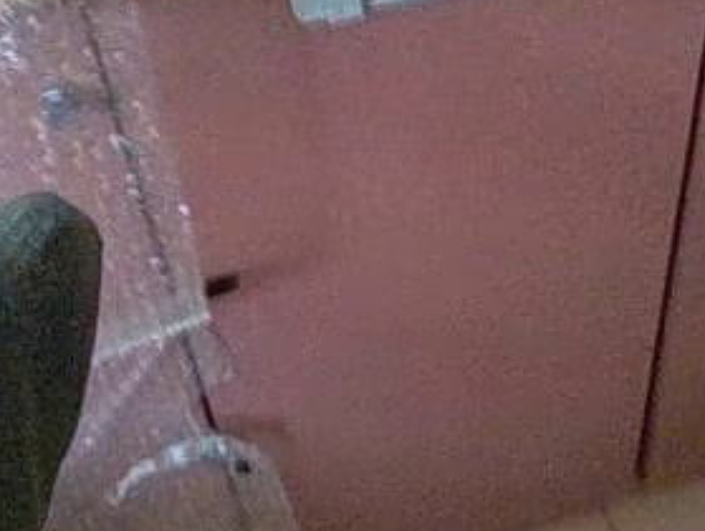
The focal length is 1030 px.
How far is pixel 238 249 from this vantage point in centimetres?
55.3

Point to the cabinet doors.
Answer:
[547,246]

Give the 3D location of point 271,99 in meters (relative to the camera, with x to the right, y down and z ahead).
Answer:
(-0.039, -0.080, 0.487)

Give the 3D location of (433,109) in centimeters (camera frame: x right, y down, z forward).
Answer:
(4.2, -8.1, 52.8)

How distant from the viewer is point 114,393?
23.53 inches

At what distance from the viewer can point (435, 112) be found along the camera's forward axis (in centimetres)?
53.0

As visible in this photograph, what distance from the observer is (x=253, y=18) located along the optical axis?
452 mm

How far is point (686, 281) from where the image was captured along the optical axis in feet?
2.308

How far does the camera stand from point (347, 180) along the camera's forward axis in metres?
0.544

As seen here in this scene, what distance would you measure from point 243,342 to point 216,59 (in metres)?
0.207

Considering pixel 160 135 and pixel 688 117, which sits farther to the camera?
pixel 688 117

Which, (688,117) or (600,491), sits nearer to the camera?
(688,117)

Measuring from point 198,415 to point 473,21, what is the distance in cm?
30.4

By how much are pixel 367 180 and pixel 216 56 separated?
12.5 centimetres

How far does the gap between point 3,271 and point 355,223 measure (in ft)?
1.612

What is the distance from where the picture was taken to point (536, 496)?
86.2cm

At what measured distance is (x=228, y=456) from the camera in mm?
688

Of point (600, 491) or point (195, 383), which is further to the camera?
point (600, 491)
